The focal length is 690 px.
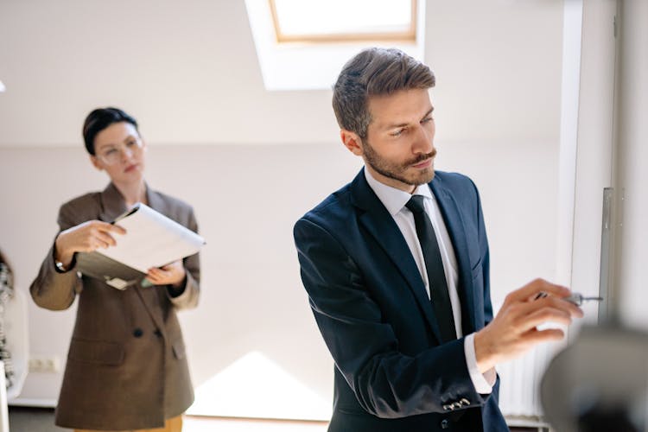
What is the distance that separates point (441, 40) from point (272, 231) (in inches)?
50.3

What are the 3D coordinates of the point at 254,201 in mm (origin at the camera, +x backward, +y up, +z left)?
(-3482, 72, 350)

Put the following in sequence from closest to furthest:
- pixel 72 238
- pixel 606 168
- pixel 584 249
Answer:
1. pixel 606 168
2. pixel 584 249
3. pixel 72 238

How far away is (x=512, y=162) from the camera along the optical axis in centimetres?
323

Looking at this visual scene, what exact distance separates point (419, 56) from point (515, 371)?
5.04ft

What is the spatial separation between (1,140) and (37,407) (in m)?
1.45

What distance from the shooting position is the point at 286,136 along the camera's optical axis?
336cm

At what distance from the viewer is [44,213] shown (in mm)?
3629

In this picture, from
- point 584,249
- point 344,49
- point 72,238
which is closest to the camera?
point 584,249

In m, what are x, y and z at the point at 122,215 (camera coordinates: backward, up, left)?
(-2.22, 0.00, 0.65)

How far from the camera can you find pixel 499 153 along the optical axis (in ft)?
10.6

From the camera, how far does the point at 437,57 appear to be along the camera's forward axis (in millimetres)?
2869

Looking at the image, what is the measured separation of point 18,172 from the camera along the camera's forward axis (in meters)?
3.63

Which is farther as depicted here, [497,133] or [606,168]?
[497,133]

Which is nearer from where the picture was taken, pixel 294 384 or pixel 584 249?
pixel 584 249

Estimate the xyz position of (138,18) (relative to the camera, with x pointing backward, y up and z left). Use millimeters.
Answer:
(-2879, 822, 772)

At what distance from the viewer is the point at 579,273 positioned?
4.96ft

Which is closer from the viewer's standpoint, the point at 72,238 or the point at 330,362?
the point at 72,238

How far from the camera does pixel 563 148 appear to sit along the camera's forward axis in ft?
6.08

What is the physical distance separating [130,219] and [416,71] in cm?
119

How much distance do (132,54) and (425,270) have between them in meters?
2.25

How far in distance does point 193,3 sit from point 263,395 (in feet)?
6.52

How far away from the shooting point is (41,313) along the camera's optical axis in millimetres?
3674
